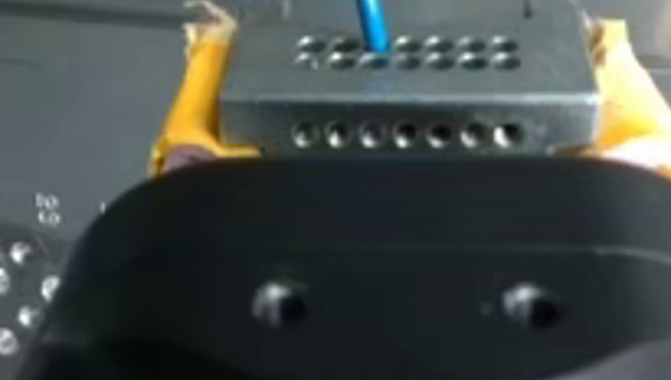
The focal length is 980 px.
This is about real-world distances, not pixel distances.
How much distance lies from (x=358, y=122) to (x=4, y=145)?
17.5cm

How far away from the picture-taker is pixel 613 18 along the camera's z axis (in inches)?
7.85

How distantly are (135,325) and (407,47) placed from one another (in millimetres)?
65

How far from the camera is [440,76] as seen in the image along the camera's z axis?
0.123 metres

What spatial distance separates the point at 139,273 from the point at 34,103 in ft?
0.632

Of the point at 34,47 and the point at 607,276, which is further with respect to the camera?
the point at 34,47

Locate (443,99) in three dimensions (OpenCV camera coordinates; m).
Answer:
(0.013, -0.011, 0.119)

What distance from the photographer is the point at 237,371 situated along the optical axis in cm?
7.3

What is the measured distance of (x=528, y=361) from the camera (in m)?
0.072

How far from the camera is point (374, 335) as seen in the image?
74 millimetres

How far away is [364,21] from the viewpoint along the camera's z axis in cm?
13.0

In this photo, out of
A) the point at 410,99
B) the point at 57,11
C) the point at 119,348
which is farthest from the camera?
the point at 57,11

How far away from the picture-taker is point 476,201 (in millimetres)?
87

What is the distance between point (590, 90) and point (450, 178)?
0.037m

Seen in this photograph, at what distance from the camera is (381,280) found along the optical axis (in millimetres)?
79

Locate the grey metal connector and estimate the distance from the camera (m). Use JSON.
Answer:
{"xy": [404, 76], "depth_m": 0.123}

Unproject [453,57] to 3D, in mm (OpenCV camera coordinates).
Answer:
(15, -17, 125)

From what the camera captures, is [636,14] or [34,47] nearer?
[636,14]
